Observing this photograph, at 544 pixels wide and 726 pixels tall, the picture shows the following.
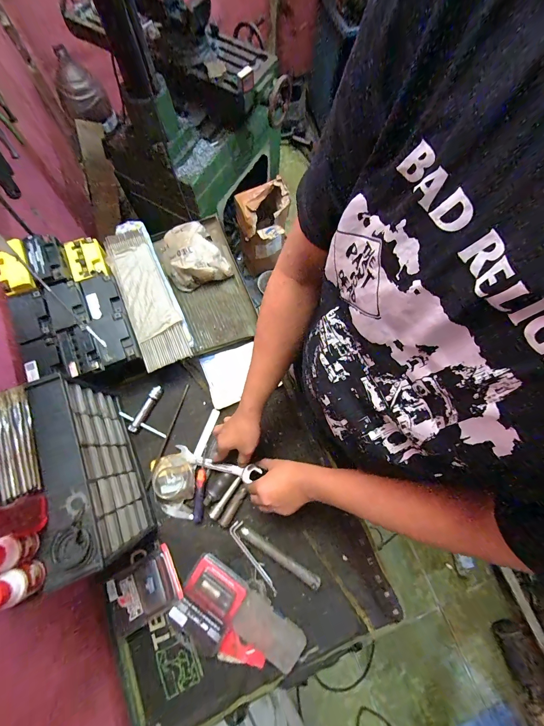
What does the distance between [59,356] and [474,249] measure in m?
0.688

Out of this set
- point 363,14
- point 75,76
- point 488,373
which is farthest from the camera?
point 75,76

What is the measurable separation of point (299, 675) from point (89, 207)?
168.0 centimetres

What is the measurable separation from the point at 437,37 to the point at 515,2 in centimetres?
29.1

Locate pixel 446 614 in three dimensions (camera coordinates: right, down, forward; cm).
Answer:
(70.1, 100.8, 119.8)

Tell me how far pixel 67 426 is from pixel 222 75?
48.55 inches

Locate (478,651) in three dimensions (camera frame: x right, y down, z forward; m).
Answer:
(0.815, 1.135, 1.176)

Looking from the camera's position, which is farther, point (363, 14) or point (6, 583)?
point (363, 14)

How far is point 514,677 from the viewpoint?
3.563ft

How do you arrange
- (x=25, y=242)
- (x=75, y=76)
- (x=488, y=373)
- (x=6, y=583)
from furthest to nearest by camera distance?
1. (x=75, y=76)
2. (x=25, y=242)
3. (x=6, y=583)
4. (x=488, y=373)

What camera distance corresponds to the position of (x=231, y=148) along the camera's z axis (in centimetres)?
112.0

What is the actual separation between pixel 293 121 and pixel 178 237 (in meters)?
1.421

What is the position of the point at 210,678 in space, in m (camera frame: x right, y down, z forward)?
(-0.115, 0.585, 0.554)

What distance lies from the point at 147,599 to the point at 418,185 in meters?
0.736

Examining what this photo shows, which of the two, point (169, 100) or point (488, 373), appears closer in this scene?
point (488, 373)

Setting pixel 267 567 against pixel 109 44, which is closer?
pixel 267 567

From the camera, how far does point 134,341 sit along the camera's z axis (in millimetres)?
626

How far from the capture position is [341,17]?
1.181 m

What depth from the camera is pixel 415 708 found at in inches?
44.36

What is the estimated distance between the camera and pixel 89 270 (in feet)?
2.236

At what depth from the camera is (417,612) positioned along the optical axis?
3.929ft

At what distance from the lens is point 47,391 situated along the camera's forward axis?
47.5 centimetres

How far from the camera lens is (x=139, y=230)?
0.713 meters
